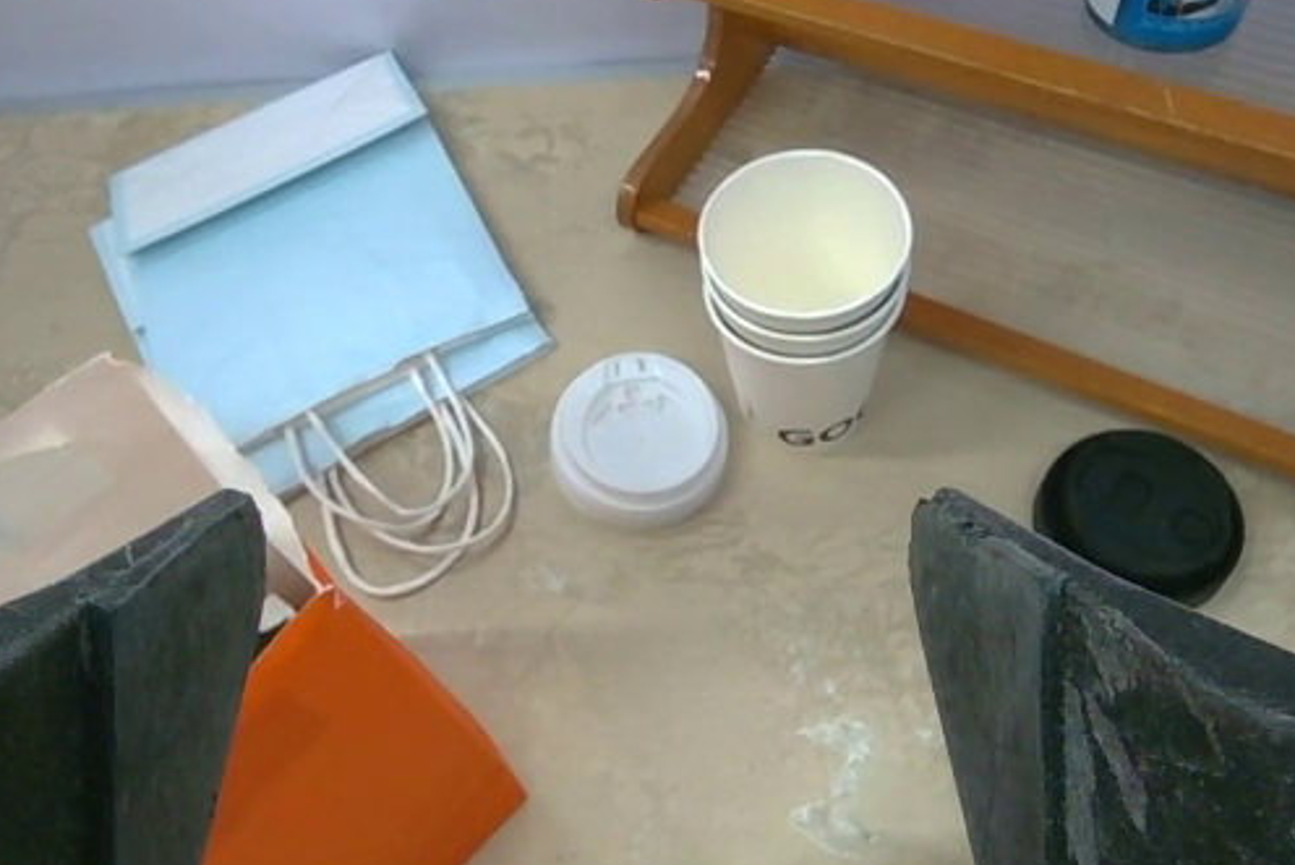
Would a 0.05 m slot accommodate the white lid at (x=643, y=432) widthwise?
No
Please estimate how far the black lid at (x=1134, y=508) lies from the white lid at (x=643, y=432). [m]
0.228 m
